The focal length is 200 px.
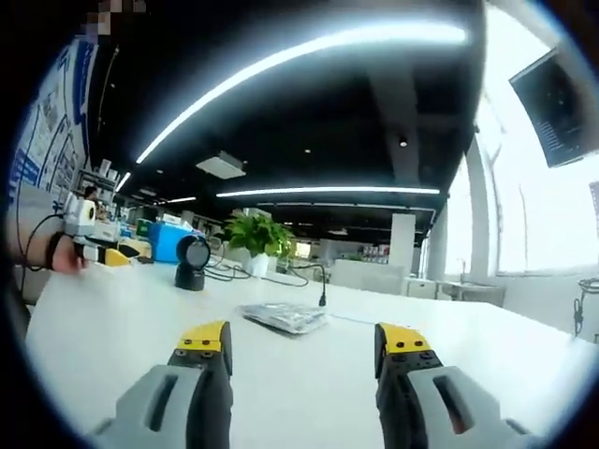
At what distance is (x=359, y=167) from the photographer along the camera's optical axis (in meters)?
3.476

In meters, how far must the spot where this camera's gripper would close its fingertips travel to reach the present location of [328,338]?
0.216

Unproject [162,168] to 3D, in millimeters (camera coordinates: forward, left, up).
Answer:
(4202, 4168, 1753)

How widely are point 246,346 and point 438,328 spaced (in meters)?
0.419

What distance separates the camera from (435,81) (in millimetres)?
1383

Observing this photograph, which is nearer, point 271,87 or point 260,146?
point 271,87

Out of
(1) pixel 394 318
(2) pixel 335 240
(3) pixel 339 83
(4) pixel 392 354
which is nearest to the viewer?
(4) pixel 392 354

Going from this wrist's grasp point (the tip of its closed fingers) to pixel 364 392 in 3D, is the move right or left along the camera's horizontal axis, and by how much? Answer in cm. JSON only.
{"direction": "right", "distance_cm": 4.3}

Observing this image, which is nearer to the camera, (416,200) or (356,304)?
(356,304)

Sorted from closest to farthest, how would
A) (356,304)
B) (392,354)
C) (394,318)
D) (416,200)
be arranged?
(392,354), (394,318), (356,304), (416,200)

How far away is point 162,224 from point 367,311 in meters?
0.770

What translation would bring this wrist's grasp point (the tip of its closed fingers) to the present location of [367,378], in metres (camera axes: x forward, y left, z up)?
(0.050, -0.053, -0.115)

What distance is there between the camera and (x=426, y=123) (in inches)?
79.99

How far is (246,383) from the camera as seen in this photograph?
0.470 feet

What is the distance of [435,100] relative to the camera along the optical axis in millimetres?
1634

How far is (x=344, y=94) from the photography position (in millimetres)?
1951

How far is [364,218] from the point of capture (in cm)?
543.7

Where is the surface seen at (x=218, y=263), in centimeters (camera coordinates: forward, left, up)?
(102.3, 52.2, -18.0)

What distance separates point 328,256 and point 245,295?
4.893 metres

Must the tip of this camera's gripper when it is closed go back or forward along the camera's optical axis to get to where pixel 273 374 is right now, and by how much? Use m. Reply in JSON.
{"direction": "forward", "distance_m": 0.042}

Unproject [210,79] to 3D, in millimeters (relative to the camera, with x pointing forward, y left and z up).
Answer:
(1753, 1316, 1982)

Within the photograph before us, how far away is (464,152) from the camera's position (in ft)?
7.249

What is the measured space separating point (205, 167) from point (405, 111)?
409.9cm

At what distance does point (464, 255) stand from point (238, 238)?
9.651 feet

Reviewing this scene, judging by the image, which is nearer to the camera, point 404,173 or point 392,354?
point 392,354

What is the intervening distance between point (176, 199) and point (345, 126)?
5712 millimetres

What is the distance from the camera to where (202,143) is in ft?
10.592
